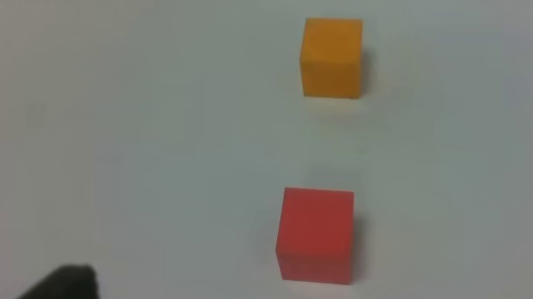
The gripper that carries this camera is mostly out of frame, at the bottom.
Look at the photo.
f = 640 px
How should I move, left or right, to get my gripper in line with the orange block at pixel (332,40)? Right
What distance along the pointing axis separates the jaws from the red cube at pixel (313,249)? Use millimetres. Around 197 mm
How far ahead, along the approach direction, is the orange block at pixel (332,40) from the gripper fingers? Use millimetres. Around 330 mm
